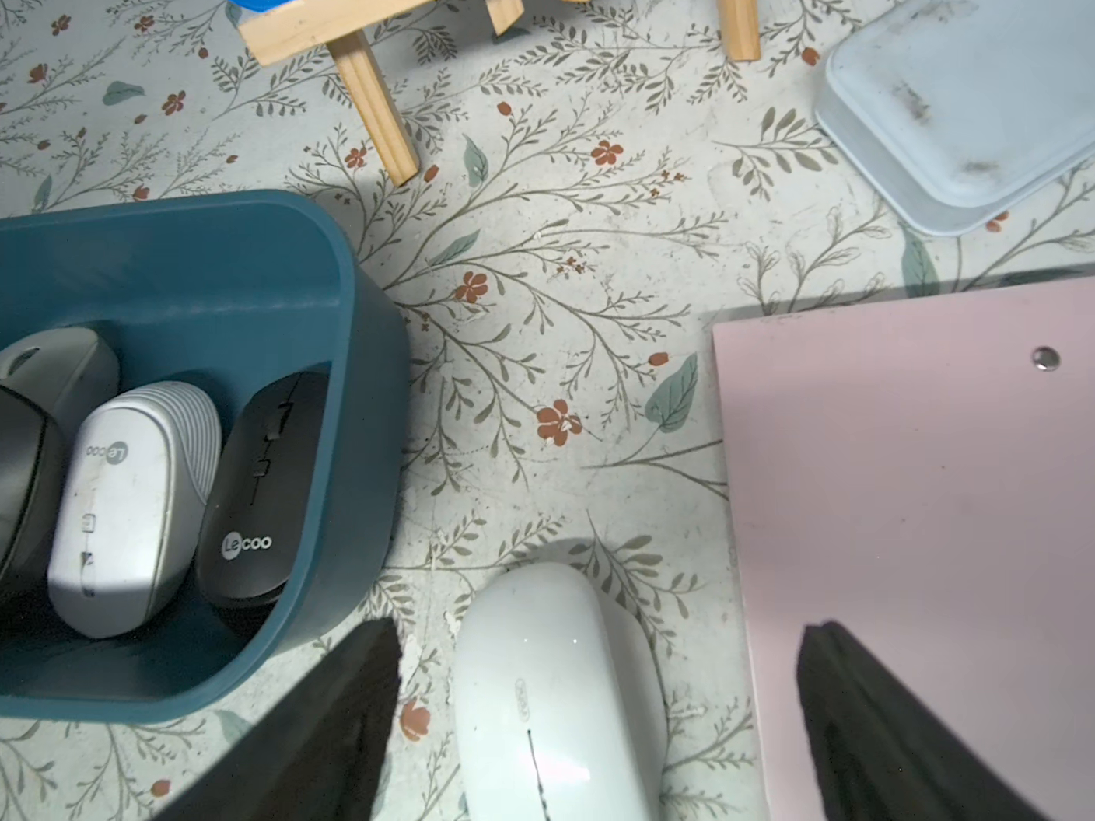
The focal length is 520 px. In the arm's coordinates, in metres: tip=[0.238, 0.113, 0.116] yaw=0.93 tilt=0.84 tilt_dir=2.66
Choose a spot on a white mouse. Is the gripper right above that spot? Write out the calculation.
White mouse: pixel (557, 702)
Spot straight below the gripper: (658, 605)
Gap right in the image ≈ -0.029 m
Gap up in the image ≈ -0.024 m
Image right, in the arm's axes = (cos(yaw), sin(yaw)) = (cos(0.93), sin(0.93)) = (0.598, 0.802)
Image up, in the arm's axes = (-sin(yaw), cos(yaw)) = (-0.802, 0.598)
Move = gap right * image right + gap up * image up = -0.029 * (0.598, 0.802) + (-0.024) * (-0.802, 0.598) = (0.002, -0.038) m
New position = tip + move = (0.238, 0.113) + (0.002, -0.038) = (0.240, 0.075) m
Distance to move = sqrt(0.002^2 + (-0.038)^2) = 0.038 m
Lined up (within 0.02 m)? 0.038 >= 0.02, so no
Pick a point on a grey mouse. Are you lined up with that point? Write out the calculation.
Grey mouse: pixel (54, 372)
Spot straight below the gripper: (658, 605)
Gap right in the image ≈ -0.276 m
Gap up in the image ≈ 0.089 m
Image right, in the arm's axes = (cos(yaw), sin(yaw)) = (cos(0.93), sin(0.93)) = (0.598, 0.802)
Image up, in the arm's axes = (-sin(yaw), cos(yaw)) = (-0.802, 0.598)
Move = gap right * image right + gap up * image up = -0.276 * (0.598, 0.802) + 0.089 * (-0.802, 0.598) = (-0.236, -0.168) m
New position = tip + move = (0.238, 0.113) + (-0.236, -0.168) = (0.002, -0.055) m
Distance to move = sqrt((-0.236)^2 + (-0.168)^2) = 0.290 m
Lined up (within 0.02 m)? 0.290 >= 0.02, so no
